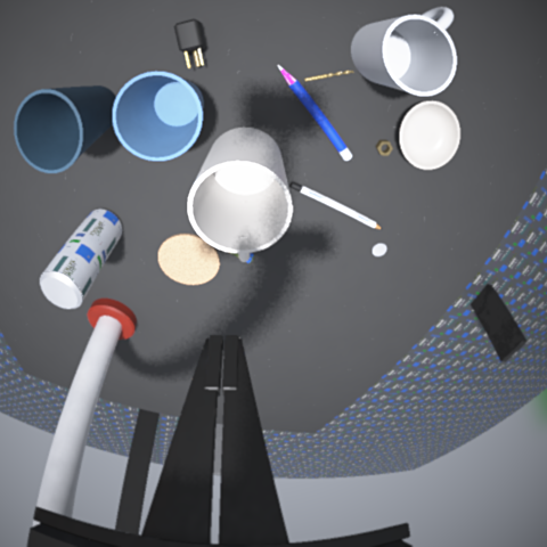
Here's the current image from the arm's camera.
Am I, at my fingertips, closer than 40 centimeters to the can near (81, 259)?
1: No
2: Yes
2
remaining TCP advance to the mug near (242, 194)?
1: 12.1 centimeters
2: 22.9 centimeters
2
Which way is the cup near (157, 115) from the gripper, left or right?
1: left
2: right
1
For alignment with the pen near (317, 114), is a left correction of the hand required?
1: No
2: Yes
1
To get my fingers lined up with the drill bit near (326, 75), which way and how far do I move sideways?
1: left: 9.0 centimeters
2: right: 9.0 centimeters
2
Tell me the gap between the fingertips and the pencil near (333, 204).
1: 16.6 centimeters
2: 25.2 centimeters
2
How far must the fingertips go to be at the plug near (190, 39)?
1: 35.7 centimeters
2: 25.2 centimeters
2
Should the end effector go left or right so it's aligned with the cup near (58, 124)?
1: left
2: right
1
